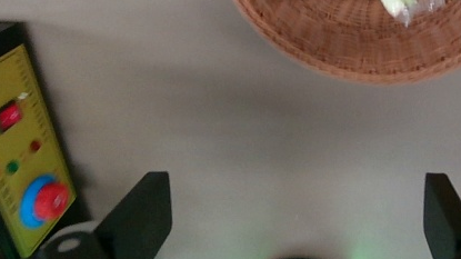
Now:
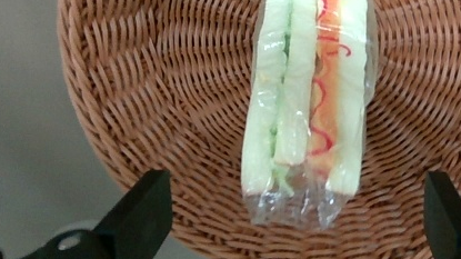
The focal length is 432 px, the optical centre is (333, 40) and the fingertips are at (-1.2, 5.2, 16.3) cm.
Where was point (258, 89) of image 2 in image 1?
out of view
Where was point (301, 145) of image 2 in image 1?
out of view
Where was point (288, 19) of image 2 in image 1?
out of view
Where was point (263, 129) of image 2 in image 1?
out of view
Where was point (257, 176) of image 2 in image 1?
[394, 4]
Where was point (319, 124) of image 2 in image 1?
out of view
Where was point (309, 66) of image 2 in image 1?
out of view
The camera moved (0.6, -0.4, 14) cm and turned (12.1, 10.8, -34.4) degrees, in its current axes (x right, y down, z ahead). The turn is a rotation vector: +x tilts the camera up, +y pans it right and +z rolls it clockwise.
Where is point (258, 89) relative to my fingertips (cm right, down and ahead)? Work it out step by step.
Same point in image 1: out of view, so can't triangulate
Depth ~ 18.3 cm
Right of the camera = (x - centre x) * depth / focal length = (258 - 333) * 18.3 / 432 = -3.2 cm
Down from the camera = (y - centre y) * depth / focal length = (89 - 40) * 18.3 / 432 = 2.1 cm
From the fingertips = (right, down, depth) - fingertips = (-3.2, 2.1, 18.3) - (-1.2, 5.2, 16.3) = (-2.0, -3.1, 2.0) cm
Between the fingers? no
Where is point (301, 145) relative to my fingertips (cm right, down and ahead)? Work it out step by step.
Same point in image 1: out of view, so can't triangulate
Depth ~ 16.9 cm
Right of the camera = (x - centre x) * depth / focal length = (301 - 333) * 16.9 / 432 = -1.3 cm
Down from the camera = (y - centre y) * depth / focal length = (145 - 40) * 16.9 / 432 = 4.1 cm
From the fingertips = (right, down, depth) - fingertips = (-1.3, 4.1, 16.9) - (-1.2, 5.2, 16.3) = (-0.1, -1.1, 0.6) cm
Between the fingers? maybe
